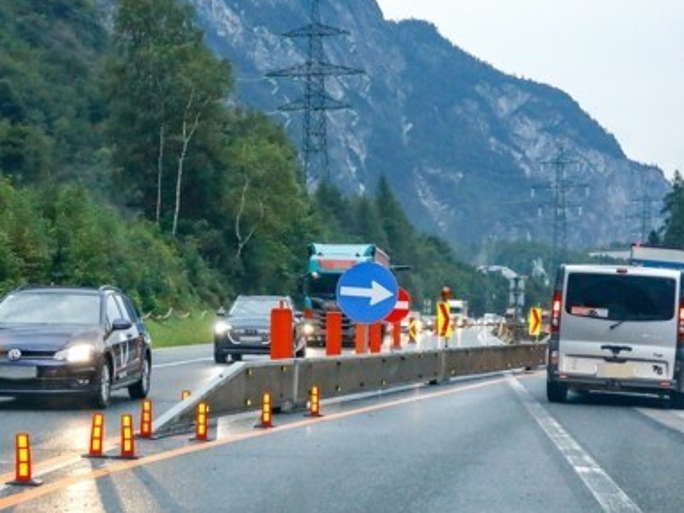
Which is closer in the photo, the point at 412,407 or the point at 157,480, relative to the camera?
the point at 157,480

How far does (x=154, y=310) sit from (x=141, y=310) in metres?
0.74

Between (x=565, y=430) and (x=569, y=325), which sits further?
(x=569, y=325)

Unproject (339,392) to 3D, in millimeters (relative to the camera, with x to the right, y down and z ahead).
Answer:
(-36, 1878, 22546)

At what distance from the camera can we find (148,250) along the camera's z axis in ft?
260

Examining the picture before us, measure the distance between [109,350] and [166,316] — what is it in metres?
47.5

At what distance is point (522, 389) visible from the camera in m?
28.1

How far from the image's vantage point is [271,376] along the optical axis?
62.3ft

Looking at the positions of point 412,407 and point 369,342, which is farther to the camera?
point 369,342

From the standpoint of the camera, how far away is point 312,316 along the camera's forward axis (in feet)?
161

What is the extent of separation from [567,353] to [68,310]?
741 cm

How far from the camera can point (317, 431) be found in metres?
16.7

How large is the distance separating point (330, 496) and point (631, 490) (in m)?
2.23

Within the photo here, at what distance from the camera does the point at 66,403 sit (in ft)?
68.1

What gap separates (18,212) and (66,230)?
15.1 ft

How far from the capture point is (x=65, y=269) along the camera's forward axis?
55.5 meters

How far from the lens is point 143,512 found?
9.94 metres

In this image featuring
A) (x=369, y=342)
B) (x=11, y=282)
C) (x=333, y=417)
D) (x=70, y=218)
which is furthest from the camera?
(x=70, y=218)

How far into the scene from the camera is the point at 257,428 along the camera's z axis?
16.9 meters

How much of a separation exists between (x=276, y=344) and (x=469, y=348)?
12.9 metres

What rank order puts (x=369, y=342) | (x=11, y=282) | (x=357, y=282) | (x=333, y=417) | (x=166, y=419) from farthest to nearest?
(x=11, y=282)
(x=369, y=342)
(x=357, y=282)
(x=333, y=417)
(x=166, y=419)

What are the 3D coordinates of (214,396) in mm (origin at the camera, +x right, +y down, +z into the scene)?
(-1317, 1447, 16994)

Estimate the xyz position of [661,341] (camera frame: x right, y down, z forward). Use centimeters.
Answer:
(459, 122, 2329)
